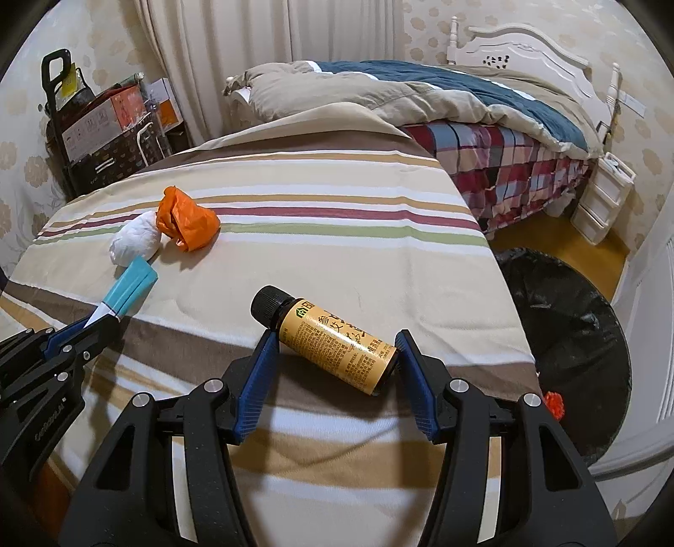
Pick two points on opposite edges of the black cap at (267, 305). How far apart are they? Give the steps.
True size ≈ 1.9 cm
Edges: (256, 320), (280, 289)
Size in pixels = √((280 - 256)² + (320 - 289)²) = 39 px
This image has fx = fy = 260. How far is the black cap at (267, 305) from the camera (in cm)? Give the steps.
Distance = focal length × true size / size in pixels = 260 × 1.9 / 39 = 12.7 cm
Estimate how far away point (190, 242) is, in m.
0.166
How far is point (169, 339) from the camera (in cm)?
13.3
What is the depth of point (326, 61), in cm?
155.6
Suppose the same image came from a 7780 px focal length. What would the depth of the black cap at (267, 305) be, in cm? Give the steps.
Distance = focal length × true size / size in pixels = 7780 × 1.9 / 39 = 379.0 cm
